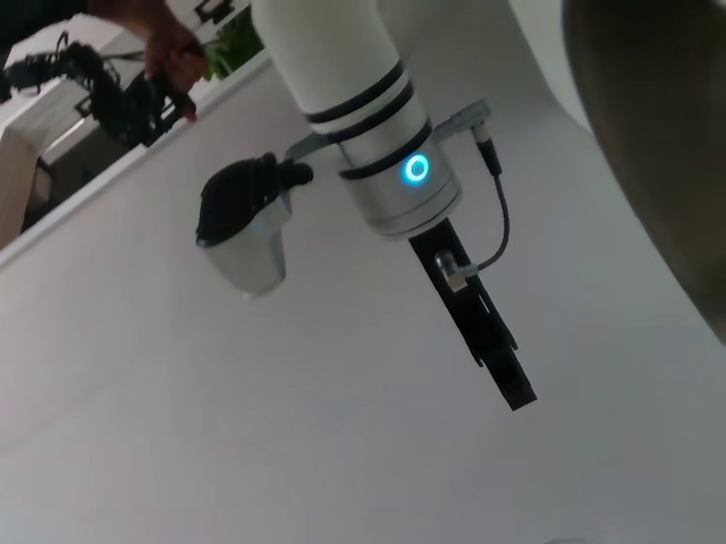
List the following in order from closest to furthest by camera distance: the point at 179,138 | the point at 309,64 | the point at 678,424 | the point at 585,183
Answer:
the point at 309,64
the point at 678,424
the point at 585,183
the point at 179,138

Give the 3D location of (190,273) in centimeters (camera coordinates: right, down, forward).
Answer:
(-24.7, -0.2, 103.6)

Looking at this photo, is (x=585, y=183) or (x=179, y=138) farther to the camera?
(x=179, y=138)

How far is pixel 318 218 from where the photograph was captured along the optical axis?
934mm

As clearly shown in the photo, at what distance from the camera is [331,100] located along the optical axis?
1.153ft

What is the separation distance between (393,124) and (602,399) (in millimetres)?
327

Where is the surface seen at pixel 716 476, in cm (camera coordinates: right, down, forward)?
(25.0, 14.0, 48.4)

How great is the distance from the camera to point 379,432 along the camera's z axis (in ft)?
2.17

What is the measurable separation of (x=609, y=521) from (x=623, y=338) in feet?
0.52

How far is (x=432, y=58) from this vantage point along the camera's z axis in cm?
101.4

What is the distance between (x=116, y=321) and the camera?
1.07m

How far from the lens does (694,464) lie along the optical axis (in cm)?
49.9

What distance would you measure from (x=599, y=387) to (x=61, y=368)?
0.83 metres

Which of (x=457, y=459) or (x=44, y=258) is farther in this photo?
(x=44, y=258)

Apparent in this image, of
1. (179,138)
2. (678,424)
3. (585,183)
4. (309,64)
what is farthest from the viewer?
(179,138)

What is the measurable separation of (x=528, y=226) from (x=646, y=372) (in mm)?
220

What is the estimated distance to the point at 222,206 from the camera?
0.37 meters

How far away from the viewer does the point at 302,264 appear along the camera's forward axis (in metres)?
0.89

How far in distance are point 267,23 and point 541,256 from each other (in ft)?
1.44

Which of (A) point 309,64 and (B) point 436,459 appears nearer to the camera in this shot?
(A) point 309,64

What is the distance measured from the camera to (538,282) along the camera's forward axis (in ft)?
2.22

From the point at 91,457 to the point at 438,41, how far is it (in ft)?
2.49

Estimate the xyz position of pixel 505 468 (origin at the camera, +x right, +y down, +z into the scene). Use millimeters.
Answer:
(123, 159, 570)
